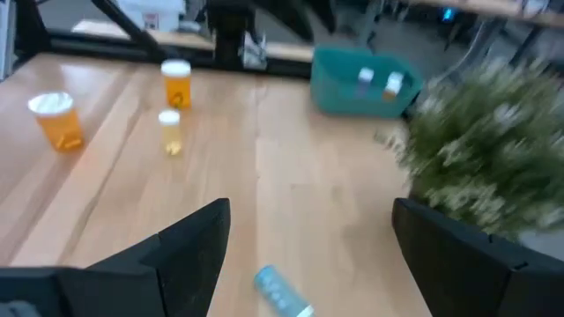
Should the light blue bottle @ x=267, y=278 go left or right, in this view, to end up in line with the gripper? right
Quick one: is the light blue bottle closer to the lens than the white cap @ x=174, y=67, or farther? closer
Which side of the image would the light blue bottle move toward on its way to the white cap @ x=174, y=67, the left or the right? left
